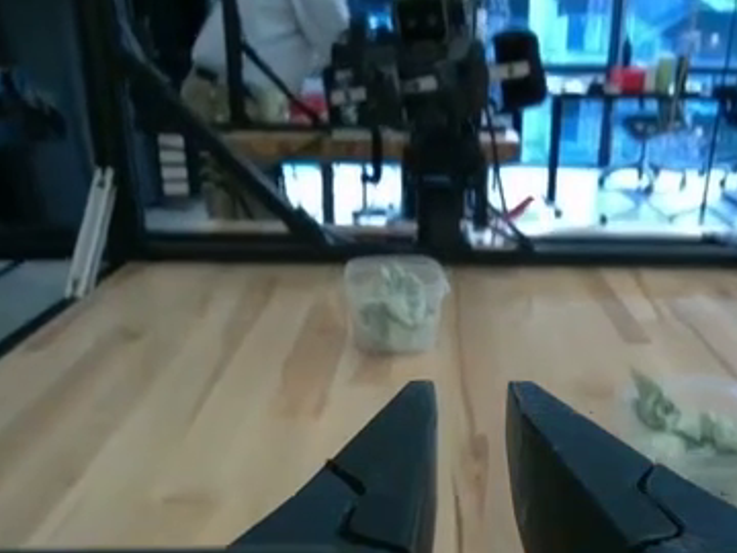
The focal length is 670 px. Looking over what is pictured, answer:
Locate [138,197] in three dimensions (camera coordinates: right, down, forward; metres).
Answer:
(-0.255, -0.087, 0.771)

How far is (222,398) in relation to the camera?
0.485 meters

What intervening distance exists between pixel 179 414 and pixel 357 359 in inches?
5.65

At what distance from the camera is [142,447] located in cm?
42.8

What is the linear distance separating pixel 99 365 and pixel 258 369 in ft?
0.421

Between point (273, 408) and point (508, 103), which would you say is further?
point (508, 103)

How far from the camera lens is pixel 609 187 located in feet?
12.985

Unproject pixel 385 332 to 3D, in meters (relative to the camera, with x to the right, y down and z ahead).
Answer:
(0.015, 0.046, 0.541)

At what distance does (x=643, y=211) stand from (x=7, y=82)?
325.2 cm

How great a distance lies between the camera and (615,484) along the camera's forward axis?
7.0 cm

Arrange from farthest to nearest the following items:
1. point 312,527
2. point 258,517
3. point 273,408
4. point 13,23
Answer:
point 13,23 → point 273,408 → point 258,517 → point 312,527

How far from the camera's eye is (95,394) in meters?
0.498

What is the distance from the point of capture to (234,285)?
70.9 cm

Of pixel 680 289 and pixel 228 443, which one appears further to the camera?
pixel 680 289

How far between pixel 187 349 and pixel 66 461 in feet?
0.535

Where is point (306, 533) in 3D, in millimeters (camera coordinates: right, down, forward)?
(-6, 24, 61)

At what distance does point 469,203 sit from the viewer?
0.755 metres

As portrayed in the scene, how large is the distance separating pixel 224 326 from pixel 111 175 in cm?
25.9

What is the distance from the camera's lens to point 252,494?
37.8 centimetres

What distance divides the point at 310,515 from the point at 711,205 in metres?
4.216

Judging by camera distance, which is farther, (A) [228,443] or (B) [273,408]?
(B) [273,408]

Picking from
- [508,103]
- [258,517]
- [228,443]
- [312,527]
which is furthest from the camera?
[508,103]

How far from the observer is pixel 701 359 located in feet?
1.702
